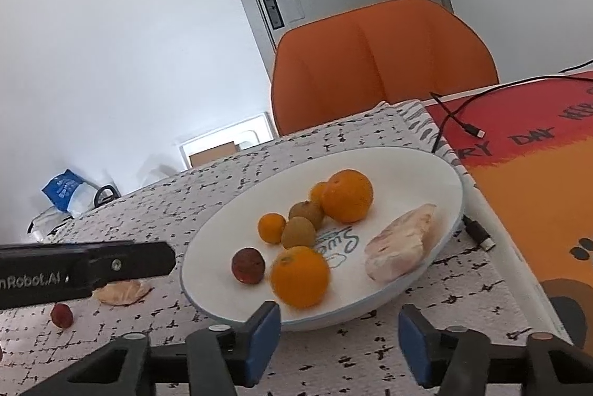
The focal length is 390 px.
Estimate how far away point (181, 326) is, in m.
0.27
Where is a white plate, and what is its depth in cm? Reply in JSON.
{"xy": [406, 177], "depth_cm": 30.6}
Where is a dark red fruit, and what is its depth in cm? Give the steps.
Position in the image: (248, 263)
Opposite edges: (248, 247), (248, 284)
Apparent size = 284 - 247 = 37 px
Real size ≈ 2.6 cm
Distance from the camera = focal length * real size / apparent size = 390 * 2.6 / 37 = 27.4 cm
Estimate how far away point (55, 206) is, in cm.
170.1
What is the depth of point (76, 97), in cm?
164.0
